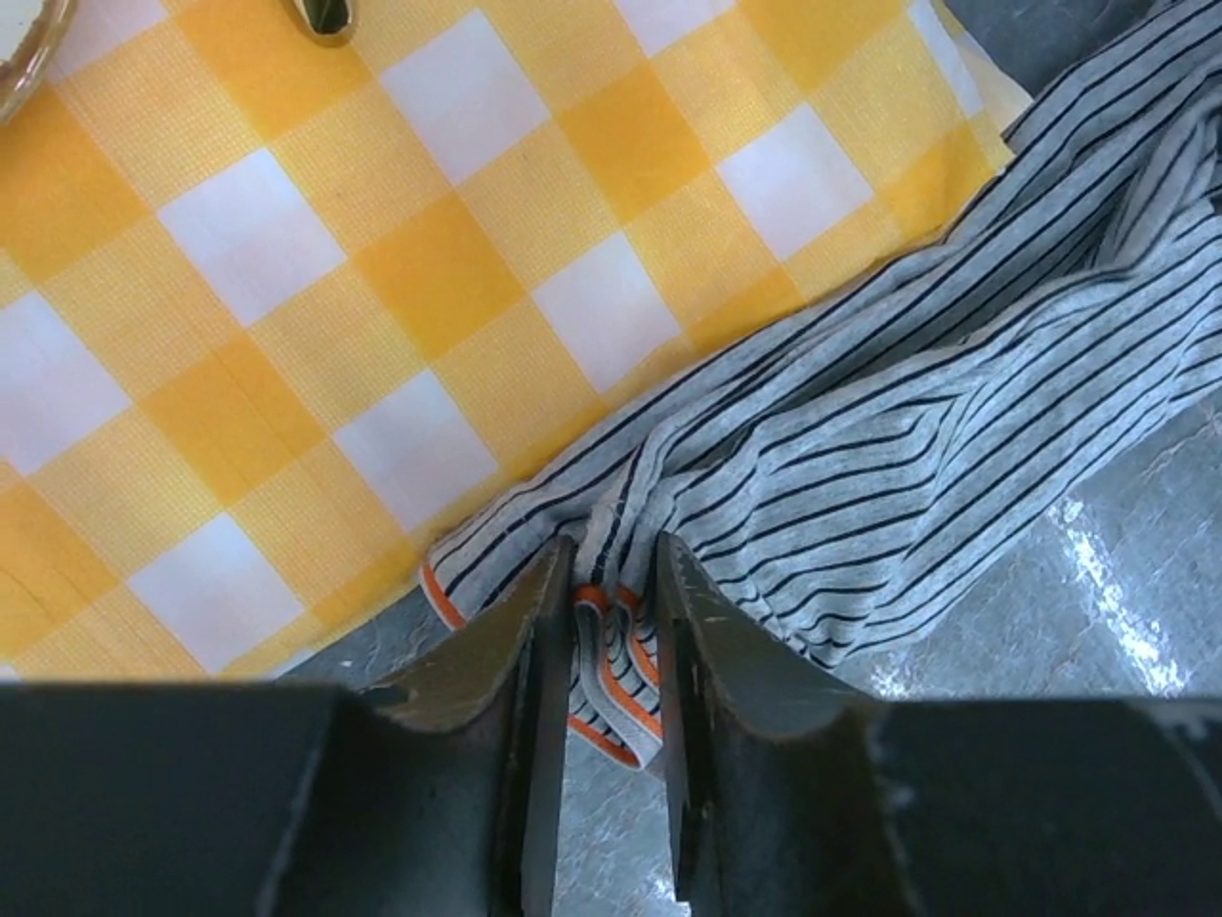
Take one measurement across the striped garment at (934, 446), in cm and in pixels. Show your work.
Real span ≈ 7.3 cm
Edge pixels: (825, 301), (1007, 544)
Span in pixels = √((1007 − 825)² + (544 − 301)²) = 304 px
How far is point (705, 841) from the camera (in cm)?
9.6
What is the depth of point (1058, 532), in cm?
21.3
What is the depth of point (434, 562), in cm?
15.4
